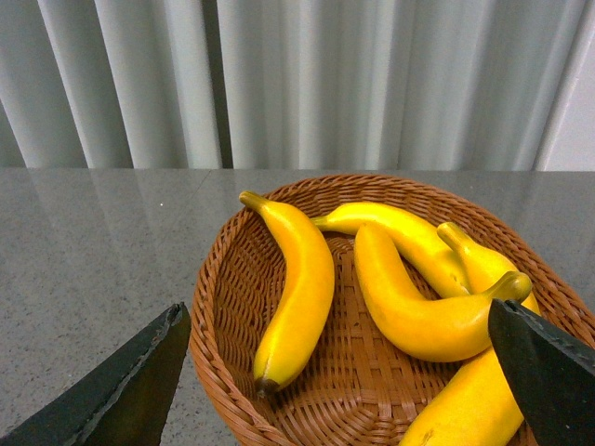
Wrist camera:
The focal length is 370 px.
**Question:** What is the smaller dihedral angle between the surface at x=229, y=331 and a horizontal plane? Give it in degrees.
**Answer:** 61 degrees

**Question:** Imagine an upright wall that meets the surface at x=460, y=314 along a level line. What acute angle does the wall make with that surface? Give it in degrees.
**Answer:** 45 degrees

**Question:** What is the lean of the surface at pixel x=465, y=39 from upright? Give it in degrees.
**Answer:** 1 degree

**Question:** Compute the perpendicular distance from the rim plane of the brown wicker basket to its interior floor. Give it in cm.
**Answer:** 5.9cm

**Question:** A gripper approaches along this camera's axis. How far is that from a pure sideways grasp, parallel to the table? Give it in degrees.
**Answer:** 30 degrees

